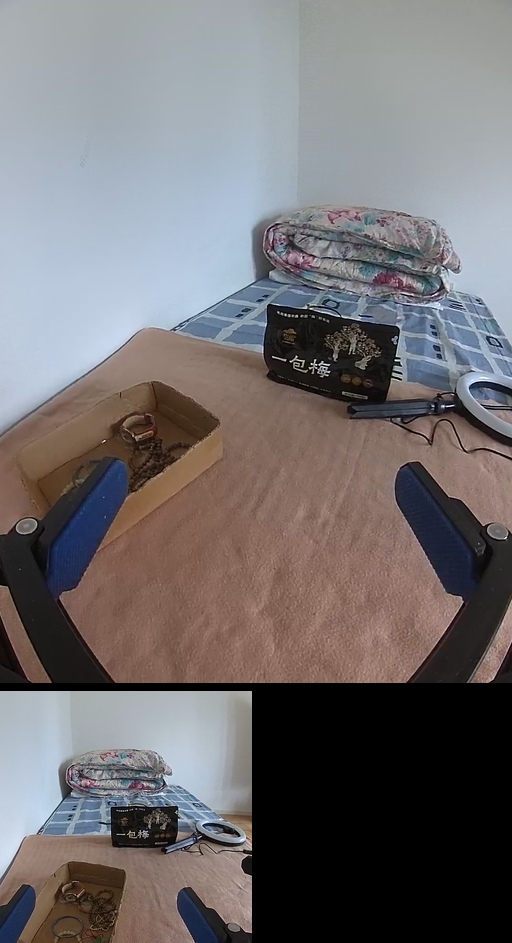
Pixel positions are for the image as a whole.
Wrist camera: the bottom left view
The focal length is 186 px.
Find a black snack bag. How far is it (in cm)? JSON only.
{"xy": [144, 827], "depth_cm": 62.5}
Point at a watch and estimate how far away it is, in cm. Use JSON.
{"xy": [73, 892], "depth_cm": 45.1}
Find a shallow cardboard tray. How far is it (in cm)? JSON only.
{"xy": [47, 890], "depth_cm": 40.4}
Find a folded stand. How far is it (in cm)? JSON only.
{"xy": [182, 842], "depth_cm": 62.9}
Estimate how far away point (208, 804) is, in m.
1.79
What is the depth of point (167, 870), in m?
0.53
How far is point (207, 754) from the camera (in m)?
1.54
